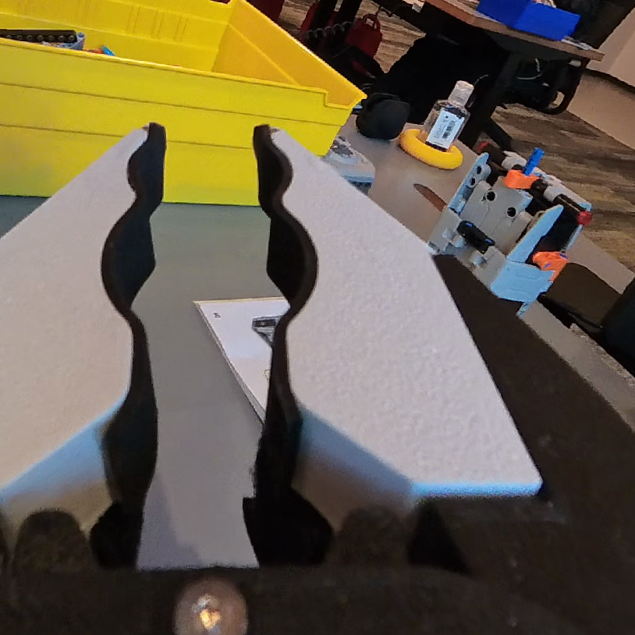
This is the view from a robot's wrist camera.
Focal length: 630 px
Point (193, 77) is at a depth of 33.7cm.
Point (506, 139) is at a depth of 325.7cm.
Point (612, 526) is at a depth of 7.1cm.
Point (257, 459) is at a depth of 28.5cm.
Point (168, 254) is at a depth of 36.9cm.
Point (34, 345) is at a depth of 7.8cm.
